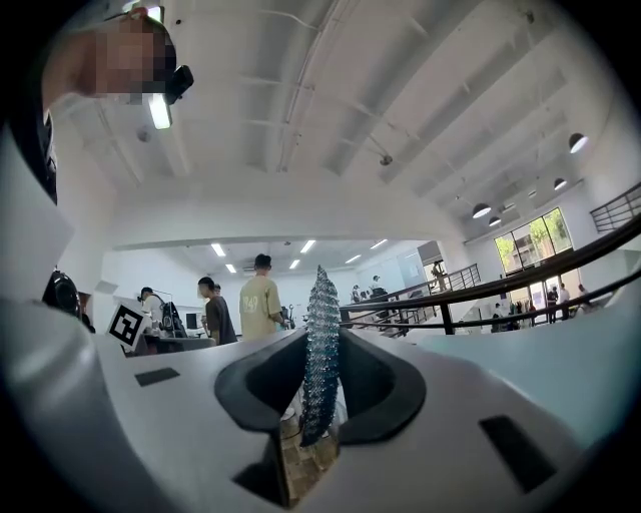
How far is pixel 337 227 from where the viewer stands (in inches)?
105.03

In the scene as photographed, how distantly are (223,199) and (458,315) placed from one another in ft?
19.467

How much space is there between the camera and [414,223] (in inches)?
149.20

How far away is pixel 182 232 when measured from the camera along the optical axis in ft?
5.416

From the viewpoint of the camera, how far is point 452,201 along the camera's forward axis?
447.7 centimetres

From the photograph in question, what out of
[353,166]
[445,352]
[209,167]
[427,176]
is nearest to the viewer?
[445,352]

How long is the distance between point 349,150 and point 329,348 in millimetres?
3356

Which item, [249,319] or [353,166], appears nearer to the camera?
[249,319]

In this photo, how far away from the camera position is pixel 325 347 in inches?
3.32

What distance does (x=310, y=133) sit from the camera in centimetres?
217.8

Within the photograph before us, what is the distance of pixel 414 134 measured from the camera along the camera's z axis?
94.26 inches

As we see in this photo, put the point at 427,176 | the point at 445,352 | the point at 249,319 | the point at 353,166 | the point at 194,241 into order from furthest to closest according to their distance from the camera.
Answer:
the point at 427,176, the point at 353,166, the point at 194,241, the point at 249,319, the point at 445,352

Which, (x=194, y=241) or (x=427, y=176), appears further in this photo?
(x=427, y=176)

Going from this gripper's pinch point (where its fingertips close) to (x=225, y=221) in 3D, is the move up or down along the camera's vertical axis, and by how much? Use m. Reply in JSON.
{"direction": "up", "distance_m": 0.544}

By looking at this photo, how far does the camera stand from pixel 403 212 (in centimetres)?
372.5

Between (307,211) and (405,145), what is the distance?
8.868ft

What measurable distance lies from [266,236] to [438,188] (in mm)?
5208

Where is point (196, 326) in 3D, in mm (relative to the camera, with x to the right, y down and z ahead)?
(-3806, 2133, 3540)

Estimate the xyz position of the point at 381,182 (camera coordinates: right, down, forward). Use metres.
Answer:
(1.596, -1.993, 3.744)

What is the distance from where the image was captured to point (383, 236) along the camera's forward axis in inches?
125.18

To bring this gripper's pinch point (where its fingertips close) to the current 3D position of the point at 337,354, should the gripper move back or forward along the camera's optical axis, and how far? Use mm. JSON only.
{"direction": "back", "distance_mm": 23}

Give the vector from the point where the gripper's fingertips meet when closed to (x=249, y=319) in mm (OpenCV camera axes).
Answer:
(-738, 597, 1288)

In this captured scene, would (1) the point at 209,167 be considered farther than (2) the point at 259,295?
Yes

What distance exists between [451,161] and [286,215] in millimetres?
4512

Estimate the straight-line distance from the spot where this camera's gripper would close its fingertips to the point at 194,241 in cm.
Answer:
244.1

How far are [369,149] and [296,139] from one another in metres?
1.137

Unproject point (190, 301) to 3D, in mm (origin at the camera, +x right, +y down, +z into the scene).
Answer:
(-4713, 1624, 4268)
